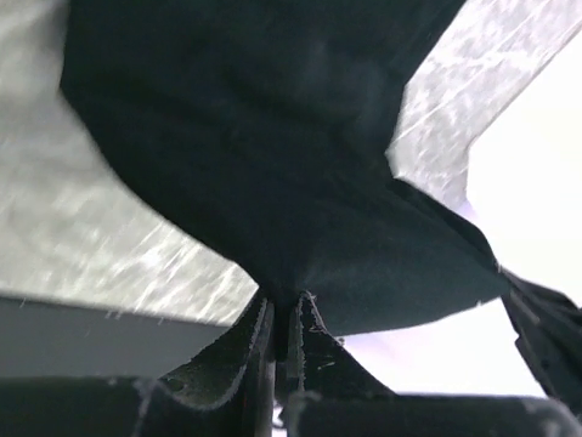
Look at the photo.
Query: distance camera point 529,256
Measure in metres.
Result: Its depth is about 0.847 meters.
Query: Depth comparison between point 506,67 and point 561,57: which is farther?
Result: Point 561,57 sits farther back.
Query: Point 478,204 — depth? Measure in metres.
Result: Its depth is about 0.846 meters.
